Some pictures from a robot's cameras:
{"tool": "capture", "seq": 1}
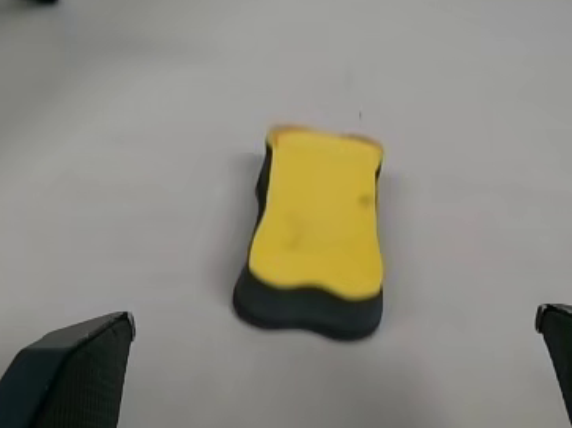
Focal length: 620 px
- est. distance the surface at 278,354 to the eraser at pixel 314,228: 3.8 centimetres.
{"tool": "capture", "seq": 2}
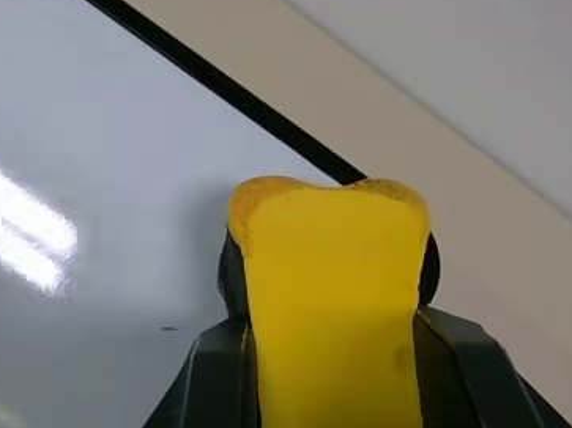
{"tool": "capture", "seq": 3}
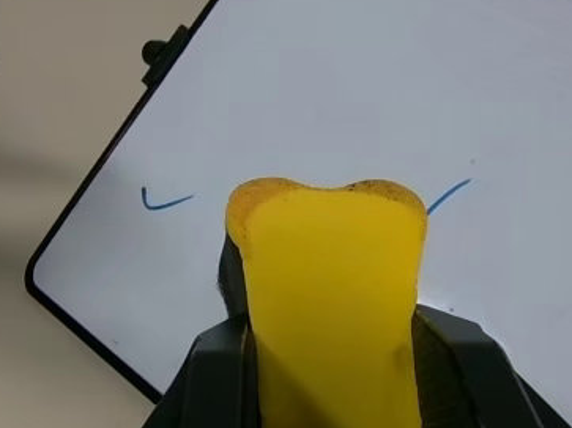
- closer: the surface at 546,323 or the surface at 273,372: The surface at 273,372.
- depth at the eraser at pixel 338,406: 8.8 centimetres.
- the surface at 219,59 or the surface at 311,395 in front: The surface at 311,395.
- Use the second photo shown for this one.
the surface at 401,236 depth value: 10.2 centimetres.
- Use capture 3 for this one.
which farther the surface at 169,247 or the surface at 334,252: The surface at 169,247.
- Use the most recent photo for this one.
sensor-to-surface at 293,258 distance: 9.4 centimetres.
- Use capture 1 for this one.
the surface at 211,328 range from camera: 15.7 centimetres.
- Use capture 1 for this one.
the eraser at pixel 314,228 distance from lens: 17.3 centimetres.
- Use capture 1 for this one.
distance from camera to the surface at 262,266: 16.1 centimetres.
